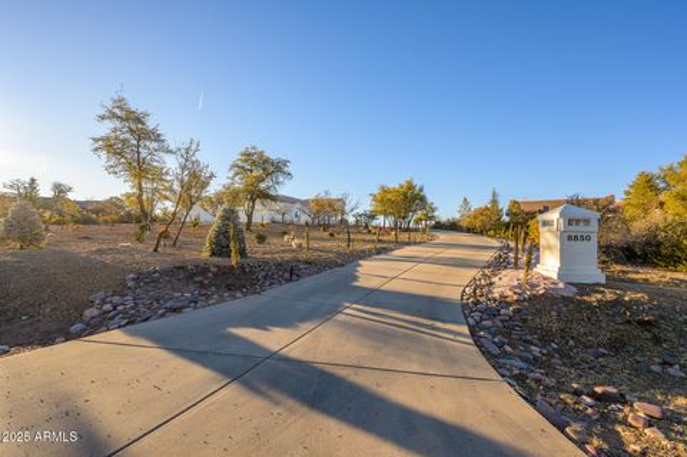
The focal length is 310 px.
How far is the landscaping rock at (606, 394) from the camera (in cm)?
332.6
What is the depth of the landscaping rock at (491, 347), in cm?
439.6
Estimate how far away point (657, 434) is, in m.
2.61
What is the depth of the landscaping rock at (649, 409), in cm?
298.8
